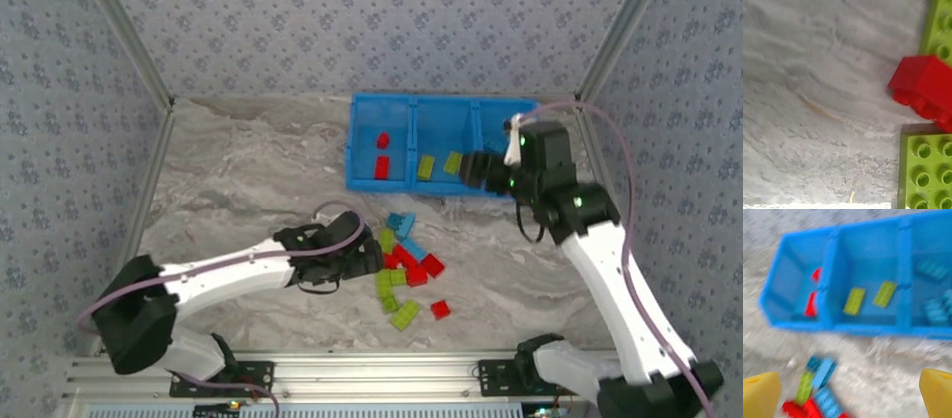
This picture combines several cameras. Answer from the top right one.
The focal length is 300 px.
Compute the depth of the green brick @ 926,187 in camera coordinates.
roughly 0.164 metres
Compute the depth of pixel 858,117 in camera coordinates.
roughly 0.163 metres
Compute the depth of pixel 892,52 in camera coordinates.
roughly 0.165 metres
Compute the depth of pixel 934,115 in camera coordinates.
roughly 0.151 metres
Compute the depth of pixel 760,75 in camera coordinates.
roughly 0.148 metres
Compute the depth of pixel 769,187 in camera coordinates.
roughly 0.155 metres
